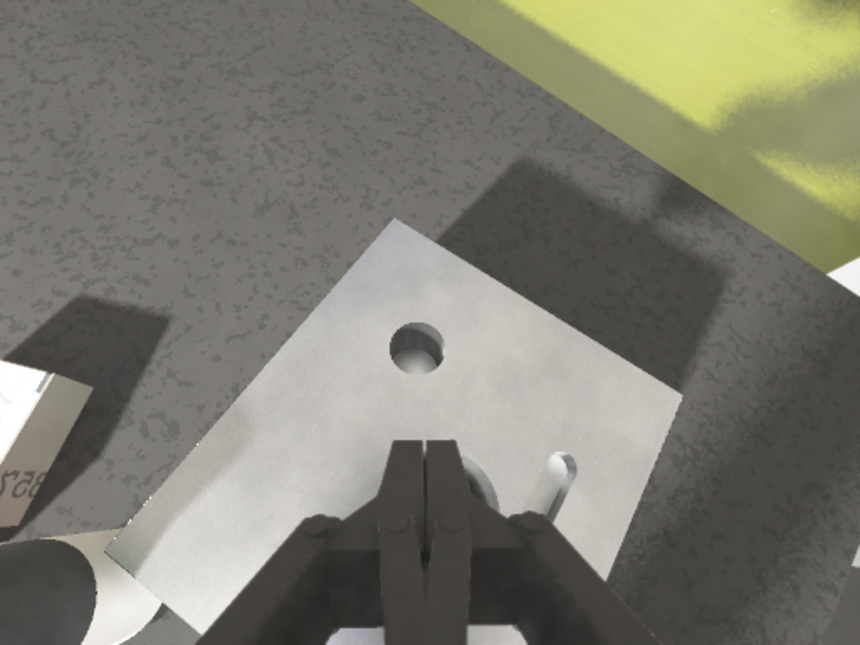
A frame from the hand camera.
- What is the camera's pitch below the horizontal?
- 68 degrees
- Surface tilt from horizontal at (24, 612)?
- 65 degrees
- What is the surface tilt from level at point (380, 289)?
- 0 degrees
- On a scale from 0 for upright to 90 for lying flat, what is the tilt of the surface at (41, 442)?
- 0 degrees
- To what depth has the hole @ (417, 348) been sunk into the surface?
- 3.7 centimeters
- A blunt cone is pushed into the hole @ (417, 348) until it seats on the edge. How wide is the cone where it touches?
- 2.5 centimeters
